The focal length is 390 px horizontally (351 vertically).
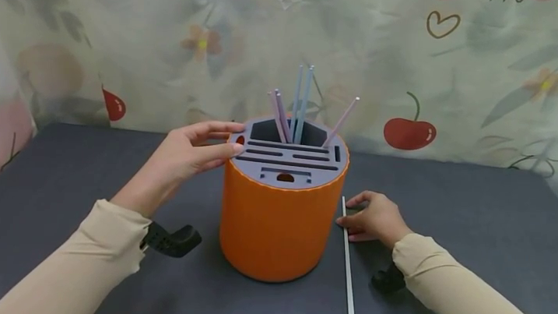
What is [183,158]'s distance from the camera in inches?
16.58

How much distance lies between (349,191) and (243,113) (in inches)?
10.18

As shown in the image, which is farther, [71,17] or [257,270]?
[71,17]

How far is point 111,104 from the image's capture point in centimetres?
73.5

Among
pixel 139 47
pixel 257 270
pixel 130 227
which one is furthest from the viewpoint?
pixel 139 47

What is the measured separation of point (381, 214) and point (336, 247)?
0.10 m

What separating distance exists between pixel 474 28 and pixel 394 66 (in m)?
0.14

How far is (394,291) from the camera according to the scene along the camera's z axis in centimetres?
55.9

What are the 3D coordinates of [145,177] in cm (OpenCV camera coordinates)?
(-13.8, 2.3, 40.5)

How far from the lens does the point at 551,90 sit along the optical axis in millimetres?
681

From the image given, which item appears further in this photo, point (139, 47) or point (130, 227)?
point (139, 47)

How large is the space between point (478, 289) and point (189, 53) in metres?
0.57

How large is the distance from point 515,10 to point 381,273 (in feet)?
1.59

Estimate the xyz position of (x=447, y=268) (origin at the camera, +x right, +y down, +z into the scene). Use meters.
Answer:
(0.191, 0.139, 0.456)

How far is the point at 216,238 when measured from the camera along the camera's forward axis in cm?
59.0

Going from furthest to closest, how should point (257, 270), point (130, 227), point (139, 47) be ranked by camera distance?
point (139, 47), point (257, 270), point (130, 227)

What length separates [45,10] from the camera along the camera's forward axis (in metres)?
0.65

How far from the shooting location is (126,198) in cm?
39.3

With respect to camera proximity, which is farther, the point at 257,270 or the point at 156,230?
the point at 257,270

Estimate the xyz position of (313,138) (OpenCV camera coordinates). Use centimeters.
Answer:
(4.6, -2.8, 51.7)

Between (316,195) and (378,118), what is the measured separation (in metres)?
0.38

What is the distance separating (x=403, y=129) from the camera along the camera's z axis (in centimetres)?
76.5

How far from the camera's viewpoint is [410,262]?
0.48 meters
